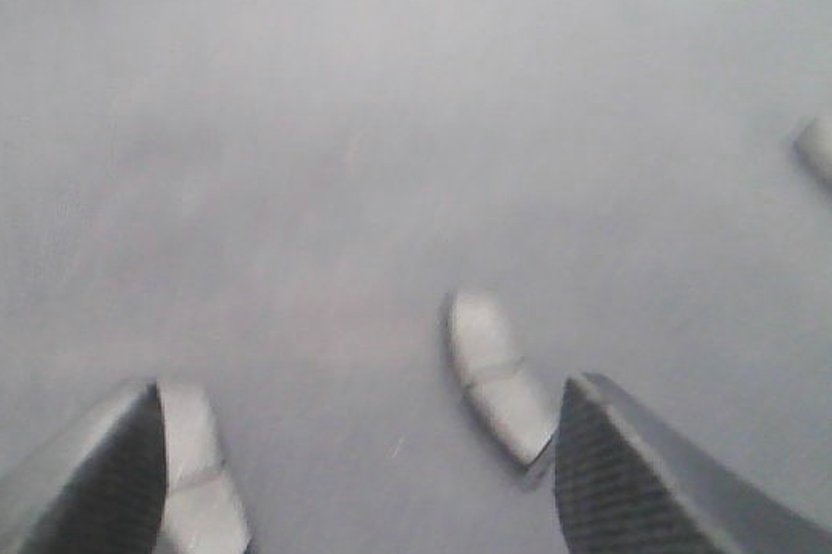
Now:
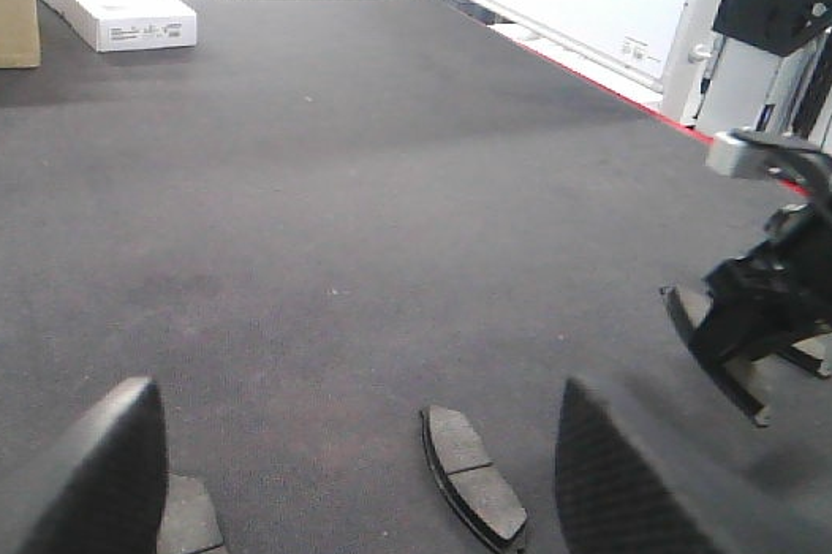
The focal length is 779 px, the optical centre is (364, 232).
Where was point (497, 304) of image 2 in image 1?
[541, 157]
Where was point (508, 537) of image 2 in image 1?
[528, 461]
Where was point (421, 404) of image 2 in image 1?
[447, 289]
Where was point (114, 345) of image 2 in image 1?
[106, 222]
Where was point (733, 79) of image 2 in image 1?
out of view
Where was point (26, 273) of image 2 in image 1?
[6, 130]
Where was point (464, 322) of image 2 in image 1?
[501, 181]
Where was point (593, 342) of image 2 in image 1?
[650, 204]
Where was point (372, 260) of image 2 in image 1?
[398, 102]
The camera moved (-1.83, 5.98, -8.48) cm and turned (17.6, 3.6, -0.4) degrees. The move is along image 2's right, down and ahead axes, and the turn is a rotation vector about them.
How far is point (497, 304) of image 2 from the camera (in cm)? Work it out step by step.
Match in image 1: (541, 157)
Lens distortion: small
Without the rotation = (541, 157) rotated by (-17.6, -3.6, 0.4) degrees = (492, 400)
Shift in y = 400 - 304 = 96 px
Pixels from centre = 400 - 232 = 168 px
Depth = (focal length × move down - pixels from centre × move ahead) / shift = (779 × 5.98 - 168 × (-8.48)) / 96 = (4658.42 - (-1424.64)) / 96 = 6083.06 / 96 = 63.4 cm
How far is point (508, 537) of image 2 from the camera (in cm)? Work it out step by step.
Match in image 1: (528, 461)
Lens distortion: small
Without the rotation = (528, 461) rotated by (-17.6, -3.6, 0.4) degrees = (496, 753)
Shift in y = 753 - 537 = 216 px
Pixels from centre = 753 - 232 = 521 px
Depth = (focal length × move down - pixels from centre × move ahead) / shift = (779 × 5.98 - 521 × (-8.48)) / 216 = (4658.42 - (-4418.08)) / 216 = 9076.5 / 216 = 42.0 cm
